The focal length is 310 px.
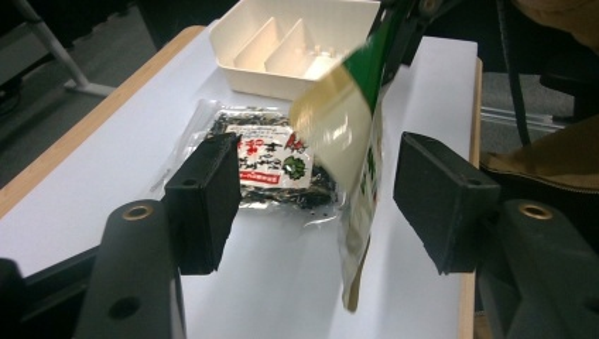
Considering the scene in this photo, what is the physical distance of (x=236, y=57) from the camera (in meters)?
0.434

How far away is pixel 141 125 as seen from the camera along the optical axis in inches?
17.84

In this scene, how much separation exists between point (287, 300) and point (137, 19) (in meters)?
2.614

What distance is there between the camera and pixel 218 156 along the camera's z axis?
0.299 feet

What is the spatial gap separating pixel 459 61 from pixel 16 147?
190.8 centimetres

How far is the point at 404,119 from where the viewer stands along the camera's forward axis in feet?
1.331

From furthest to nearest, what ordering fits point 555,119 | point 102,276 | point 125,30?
point 125,30 → point 555,119 → point 102,276

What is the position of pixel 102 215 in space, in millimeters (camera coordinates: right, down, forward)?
(-230, 53, 356)

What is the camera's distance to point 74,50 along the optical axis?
2.044 m

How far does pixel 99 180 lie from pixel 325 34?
1.263ft

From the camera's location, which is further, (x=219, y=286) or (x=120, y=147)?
(x=120, y=147)

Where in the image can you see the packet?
[353, 175]

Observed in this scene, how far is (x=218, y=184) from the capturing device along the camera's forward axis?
0.280ft

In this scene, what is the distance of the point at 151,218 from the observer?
7.1 centimetres

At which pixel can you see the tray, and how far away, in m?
[297, 43], 0.486 m

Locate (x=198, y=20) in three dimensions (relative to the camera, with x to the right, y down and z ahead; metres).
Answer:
(-0.466, -0.692, 1.411)

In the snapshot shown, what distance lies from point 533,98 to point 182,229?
164.7 cm

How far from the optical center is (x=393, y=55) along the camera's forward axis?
0.508ft

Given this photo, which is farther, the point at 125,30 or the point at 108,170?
the point at 125,30
